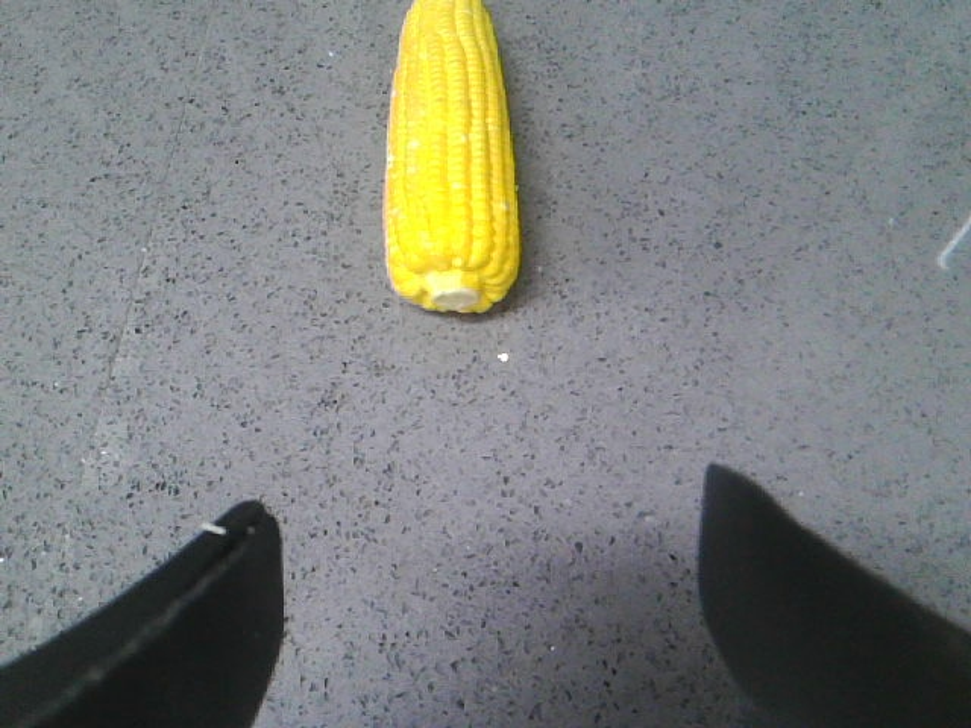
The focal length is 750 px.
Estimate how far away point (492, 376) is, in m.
0.282
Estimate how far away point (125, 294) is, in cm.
30.1
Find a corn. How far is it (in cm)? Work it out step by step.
Location: (449, 182)
Endpoints: (387, 156), (512, 156)
Size in the image = 512 - 387 = 125 px
Physical size: about 4.8 cm
Depth = focal length * physical size / size in the image = 750 * 4.8 / 125 = 28.8 cm
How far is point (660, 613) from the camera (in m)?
0.242
